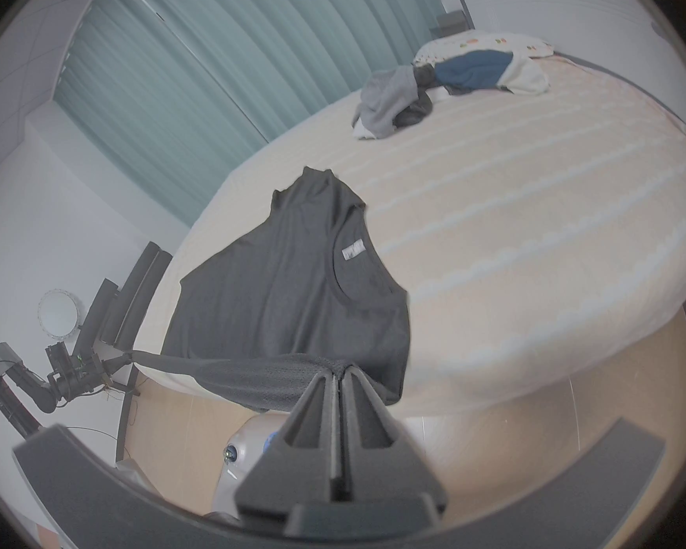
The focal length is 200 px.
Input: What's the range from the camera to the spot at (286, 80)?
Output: 41.4 in
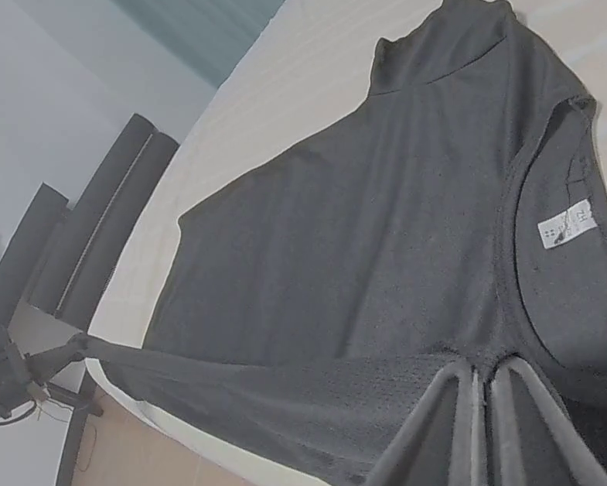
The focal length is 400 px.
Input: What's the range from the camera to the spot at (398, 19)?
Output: 19.1 in
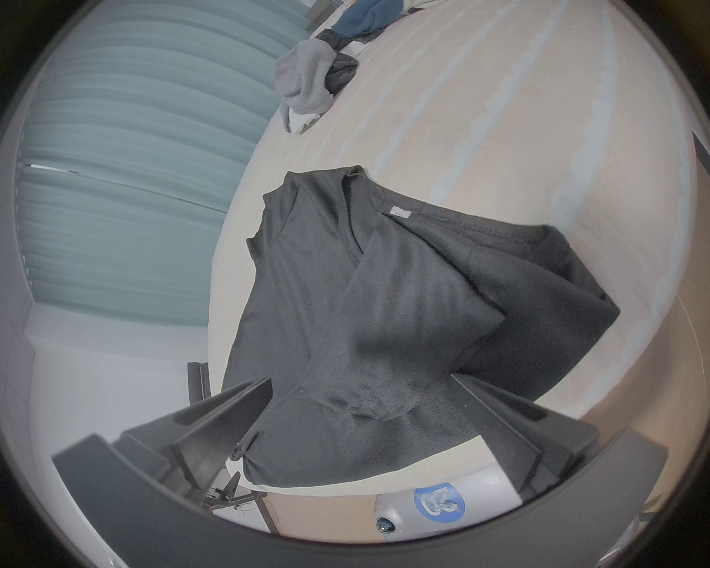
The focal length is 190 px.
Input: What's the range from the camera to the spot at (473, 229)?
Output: 3.9 in
